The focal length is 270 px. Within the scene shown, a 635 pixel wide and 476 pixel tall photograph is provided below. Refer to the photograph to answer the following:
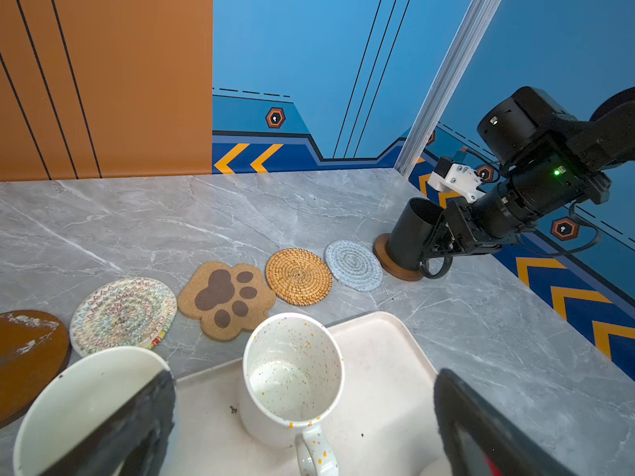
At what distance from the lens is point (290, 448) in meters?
0.27

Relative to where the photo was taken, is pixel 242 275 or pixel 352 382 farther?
pixel 242 275

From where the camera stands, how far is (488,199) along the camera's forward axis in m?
0.36

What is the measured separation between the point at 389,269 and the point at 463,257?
0.21 metres

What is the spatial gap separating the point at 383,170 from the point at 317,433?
2.311ft

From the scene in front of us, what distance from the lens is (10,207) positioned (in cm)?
36.9

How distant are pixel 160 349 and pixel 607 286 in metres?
0.77

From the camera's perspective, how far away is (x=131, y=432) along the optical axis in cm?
7.0

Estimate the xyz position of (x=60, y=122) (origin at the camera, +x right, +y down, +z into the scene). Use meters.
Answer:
(-0.415, -0.175, 0.410)

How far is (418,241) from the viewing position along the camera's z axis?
459 mm

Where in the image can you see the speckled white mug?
[292, 371]

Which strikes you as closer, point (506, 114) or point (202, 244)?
point (506, 114)

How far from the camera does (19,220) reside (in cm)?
36.0

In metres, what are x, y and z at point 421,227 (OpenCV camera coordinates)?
(0.169, -0.017, 0.443)

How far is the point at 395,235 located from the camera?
19.36 inches

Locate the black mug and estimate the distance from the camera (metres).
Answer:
(408,230), 0.461 metres

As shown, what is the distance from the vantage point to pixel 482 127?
34.3 cm

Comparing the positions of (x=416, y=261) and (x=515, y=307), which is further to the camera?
(x=515, y=307)

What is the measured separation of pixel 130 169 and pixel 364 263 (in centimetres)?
47.9
